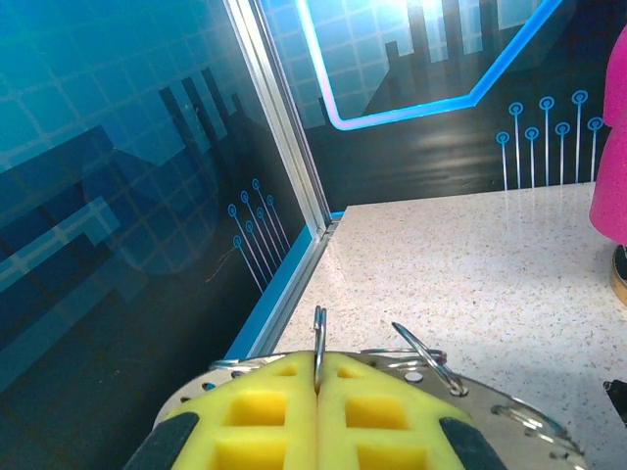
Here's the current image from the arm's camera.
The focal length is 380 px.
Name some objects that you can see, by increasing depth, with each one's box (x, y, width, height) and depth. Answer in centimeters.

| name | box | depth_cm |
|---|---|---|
| bright pink object | [590, 26, 37, 220] | 24.1 |
| round black gold object | [611, 246, 16, 60] | 38.3 |

